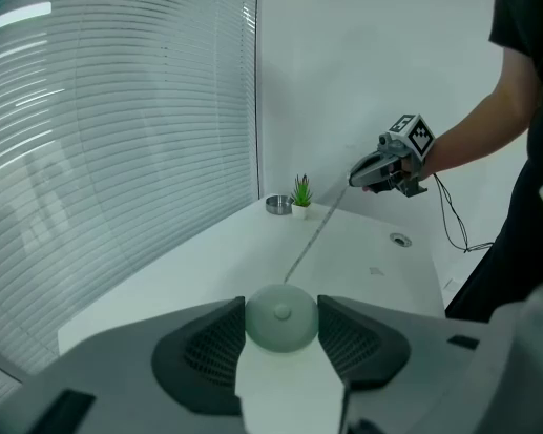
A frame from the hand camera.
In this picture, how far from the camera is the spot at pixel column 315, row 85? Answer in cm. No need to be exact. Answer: 60
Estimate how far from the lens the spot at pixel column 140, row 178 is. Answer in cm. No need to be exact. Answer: 31
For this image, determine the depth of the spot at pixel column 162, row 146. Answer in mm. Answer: 333
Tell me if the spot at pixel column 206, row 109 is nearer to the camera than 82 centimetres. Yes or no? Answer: yes
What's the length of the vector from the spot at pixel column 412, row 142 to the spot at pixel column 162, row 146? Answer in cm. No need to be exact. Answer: 54
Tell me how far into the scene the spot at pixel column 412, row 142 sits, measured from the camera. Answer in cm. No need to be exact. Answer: 21
